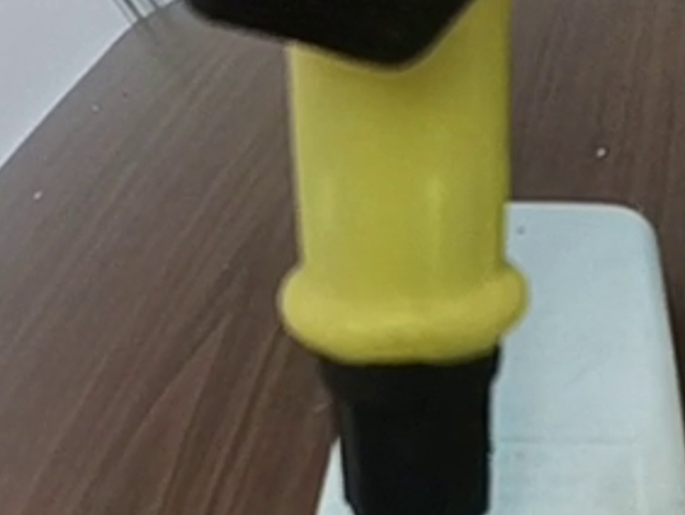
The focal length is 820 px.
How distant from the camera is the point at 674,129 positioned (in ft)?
0.66

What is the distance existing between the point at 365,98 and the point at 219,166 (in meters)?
0.31

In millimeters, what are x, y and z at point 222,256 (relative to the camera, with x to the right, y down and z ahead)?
(-42, -1, 285)

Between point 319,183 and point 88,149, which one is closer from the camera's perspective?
point 319,183

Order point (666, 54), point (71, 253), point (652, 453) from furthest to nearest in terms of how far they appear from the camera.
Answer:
1. point (71, 253)
2. point (666, 54)
3. point (652, 453)

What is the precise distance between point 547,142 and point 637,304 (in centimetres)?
10.3

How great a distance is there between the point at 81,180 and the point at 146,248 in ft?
0.53

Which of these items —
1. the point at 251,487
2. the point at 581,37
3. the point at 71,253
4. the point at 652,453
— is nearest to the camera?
the point at 652,453

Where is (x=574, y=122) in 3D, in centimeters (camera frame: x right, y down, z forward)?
(6.6, -4.0, 22.7)

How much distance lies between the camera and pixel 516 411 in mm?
119

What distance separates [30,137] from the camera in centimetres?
67.7

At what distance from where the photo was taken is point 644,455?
4.21 inches

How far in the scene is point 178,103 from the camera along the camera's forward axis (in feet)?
1.54

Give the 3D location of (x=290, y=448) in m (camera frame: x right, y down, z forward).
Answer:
(-0.013, 0.045, 0.191)

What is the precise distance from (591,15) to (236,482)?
0.651ft

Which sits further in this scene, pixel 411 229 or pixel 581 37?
pixel 581 37

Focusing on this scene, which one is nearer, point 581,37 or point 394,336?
point 394,336

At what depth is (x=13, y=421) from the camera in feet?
0.95

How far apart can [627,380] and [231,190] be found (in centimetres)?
22.8

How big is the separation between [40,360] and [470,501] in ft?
0.94

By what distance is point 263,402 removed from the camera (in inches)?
8.27

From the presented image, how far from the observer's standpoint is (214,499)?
0.19 metres

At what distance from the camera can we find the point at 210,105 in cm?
42.6
